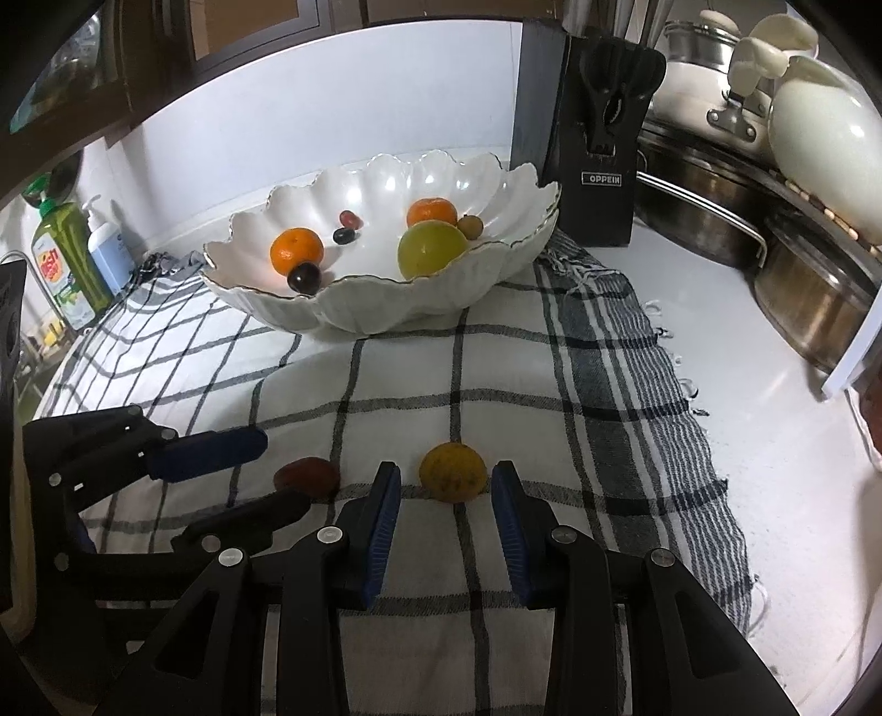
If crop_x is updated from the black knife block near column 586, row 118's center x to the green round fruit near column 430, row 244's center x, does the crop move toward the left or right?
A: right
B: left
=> B
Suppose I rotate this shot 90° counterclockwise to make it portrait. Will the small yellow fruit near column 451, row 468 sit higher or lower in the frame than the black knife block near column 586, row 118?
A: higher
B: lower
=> B
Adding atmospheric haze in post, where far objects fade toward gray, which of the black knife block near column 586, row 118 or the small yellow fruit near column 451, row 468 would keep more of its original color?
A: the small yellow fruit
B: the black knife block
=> A
